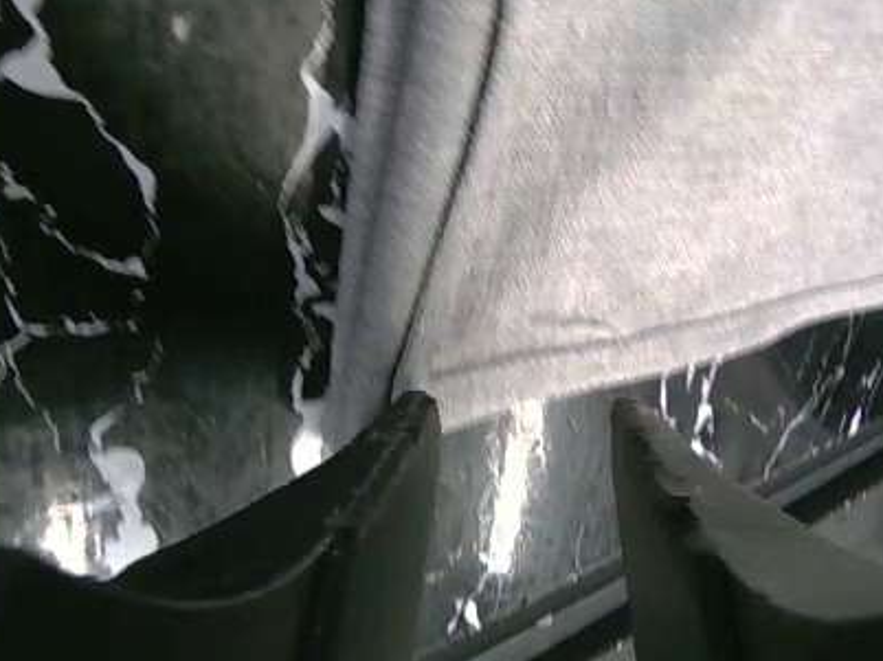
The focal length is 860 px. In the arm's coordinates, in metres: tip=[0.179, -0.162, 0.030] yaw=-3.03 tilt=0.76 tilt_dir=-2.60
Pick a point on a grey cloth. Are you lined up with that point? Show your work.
Grey cloth: at (710, 18)
Spot straight below the gripper: (442, 348)
Error right in the picture ≈ 0.063 m
Error up in the picture ≈ 0.054 m
Picture right, in the arm's axes = (cos(yaw), sin(yaw)) = (cos(-3.03), sin(-3.03)) = (-0.994, -0.111)
Picture up, in the arm's axes = (-sin(yaw), cos(yaw)) = (0.111, -0.994)
Move = error right × picture right + error up × picture up = 0.063 × (-0.994, -0.111) + 0.054 × (0.111, -0.994) = (-0.057, -0.061) m
Target = tip + move = (0.179, -0.162) + (-0.057, -0.061) = (0.122, -0.223) m
Length of the move = √((-0.057)² + (-0.061)²) = 0.083 m
Lined up (within 0.02 m)? 0.083 ≥ 0.02, so no
